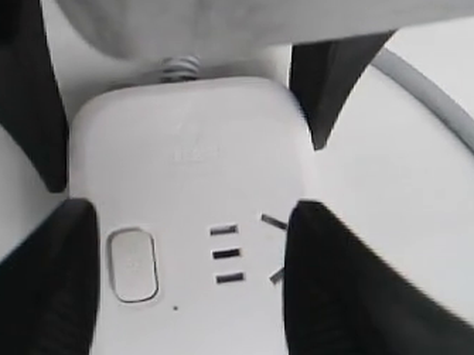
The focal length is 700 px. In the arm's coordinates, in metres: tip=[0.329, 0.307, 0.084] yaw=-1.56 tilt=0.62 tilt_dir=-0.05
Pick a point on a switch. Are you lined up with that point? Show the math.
Switch: pixel (133, 265)
Where the gripper would land, going straight down: (172, 283)
Error right in the picture ≈ -0.011 m
Error up in the picture ≈ 0.004 m
Picture right, in the arm's axes = (cos(yaw), sin(yaw)) = (cos(-1.56), sin(-1.56)) = (0.011, -1.000)
Picture up, in the arm's axes = (-sin(yaw), cos(yaw)) = (1.000, 0.011)
Move = error right · picture right + error up · picture up = -0.011 · (0.011, -1.000) + 0.004 · (1.000, 0.011) = (0.004, 0.011) m
New position = tip + move = (0.329, 0.307) + (0.004, 0.011) = (0.333, 0.318) m
Length of the move = √(0.004² + 0.011²) = 0.012 m
Lined up (within 0.02 m)? 0.012 < 0.02, so yes
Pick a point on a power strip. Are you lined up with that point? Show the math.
Power strip: pixel (193, 170)
Where the gripper would land, going straight down: (172, 283)
Error right in the picture ≈ 0.005 m
Error up in the picture ≈ 0.030 m
Picture right, in the arm's axes = (cos(yaw), sin(yaw)) = (cos(-1.56), sin(-1.56)) = (0.011, -1.000)
Picture up, in the arm's axes = (-sin(yaw), cos(yaw)) = (1.000, 0.011)
Move = error right · picture right + error up · picture up = 0.005 · (0.011, -1.000) + 0.030 · (1.000, 0.011) = (0.030, -0.005) m
New position = tip + move = (0.329, 0.307) + (0.030, -0.005) = (0.359, 0.302) m
Length of the move = √(0.030² + (-0.005)²) = 0.030 m
Lined up (within 0.02 m)? 0.030 ≥ 0.02, so no
